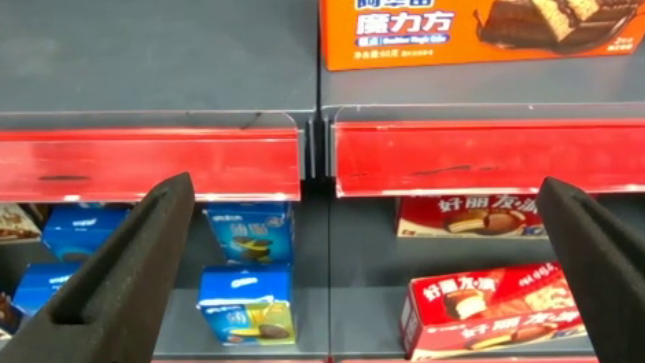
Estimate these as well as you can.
Is the camera more than 0.1 metres away from pixel (176, 157)? Return JSON. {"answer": true}
Distance of pixel (546, 2) from camera < 0.18 metres? Return JSON. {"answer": false}
Give the depth of pixel (631, 41) relative to the camera. Report lengths in m. Return JSON. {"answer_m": 0.245}
Can you measure pixel (338, 285) to pixel (507, 340)? Report lengths in m. Return JSON. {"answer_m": 0.224}
